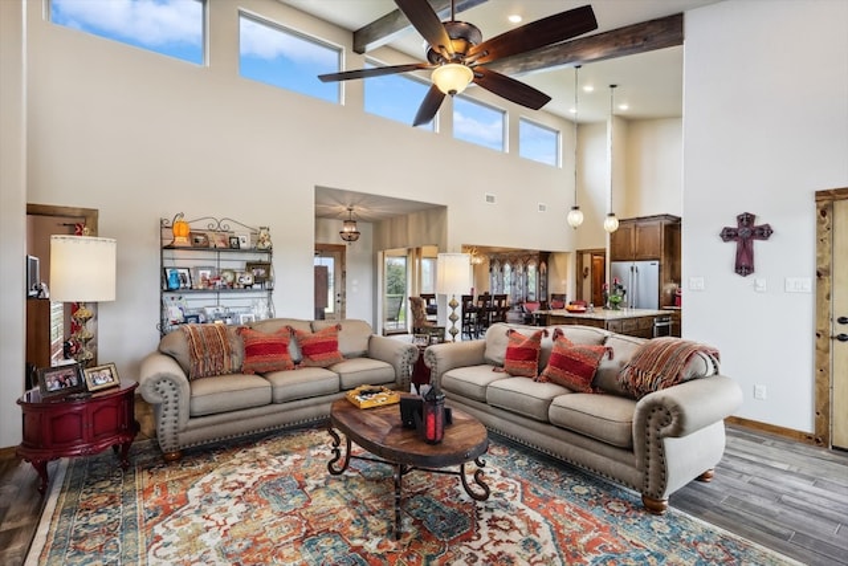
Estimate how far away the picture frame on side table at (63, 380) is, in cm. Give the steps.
Edge pixels: (39, 383), (82, 376)
Real size: about 28.5 cm
Size in pixels = sqrt((82 - 39)^2 + (383 - 376)^2) = 44 px
Focal length: about 430 px
Distance from the camera = focal length * real size / size in pixels = 430 * 28.5 / 44 = 278.5 cm
